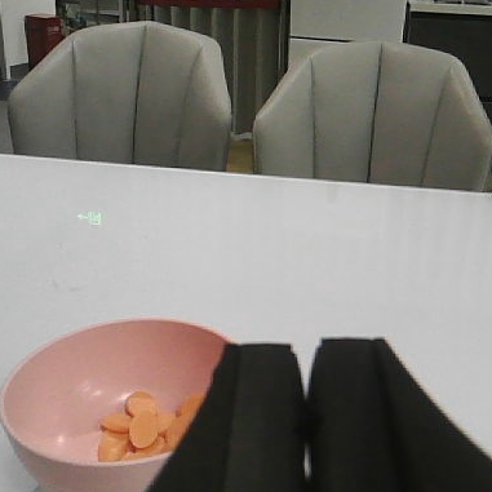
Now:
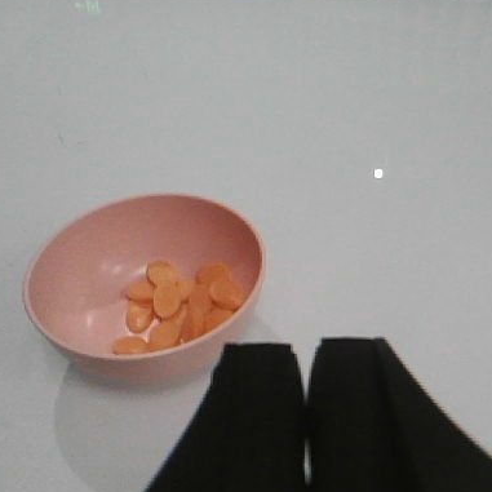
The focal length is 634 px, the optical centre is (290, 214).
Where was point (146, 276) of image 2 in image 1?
[125, 407]
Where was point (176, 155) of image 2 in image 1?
[167, 302]
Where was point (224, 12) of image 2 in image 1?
[223, 190]
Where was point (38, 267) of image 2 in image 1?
[14, 382]
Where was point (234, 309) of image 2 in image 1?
hidden
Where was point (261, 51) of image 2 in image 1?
[256, 221]
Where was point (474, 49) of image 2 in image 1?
[457, 230]
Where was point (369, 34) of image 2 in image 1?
[358, 213]
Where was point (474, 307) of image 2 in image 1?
hidden
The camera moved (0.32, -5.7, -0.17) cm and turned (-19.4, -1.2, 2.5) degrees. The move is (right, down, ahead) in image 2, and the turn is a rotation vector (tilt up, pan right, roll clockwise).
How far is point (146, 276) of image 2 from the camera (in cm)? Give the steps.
Match in image 1: (125, 407)
Lens distortion: small
Corrected for the turn = (125, 407) rotated by (19.4, 1.2, -2.5) degrees = (150, 193)
Shift in y = 193 - 276 = -83 px
Pixels from centre = 193 - 214 = -21 px
Depth = (focal length × move down - pixels from centre × move ahead) / shift = (634 × (-5.7) - (-21) × (-0.17)) / (-83) = (-3613.8 - 3.57) / (-83) = -3617.37 / (-83) = 43.6 cm
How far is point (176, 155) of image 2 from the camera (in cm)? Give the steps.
Match in image 1: (167, 302)
Lens distortion: small
Corrected for the turn = (167, 302) rotated by (19.4, 1.2, -2.5) degrees = (179, 90)
Shift in y = 90 - 155 = -65 px
Pixels from centre = 90 - 214 = -124 px
Depth = (focal length × move down - pixels from centre × move ahead) / shift = (634 × (-5.7) - (-124) × (-0.17)) / (-65) = (-3613.8 - 21.08) / (-65) = -3634.88 / (-65) = 55.9 cm
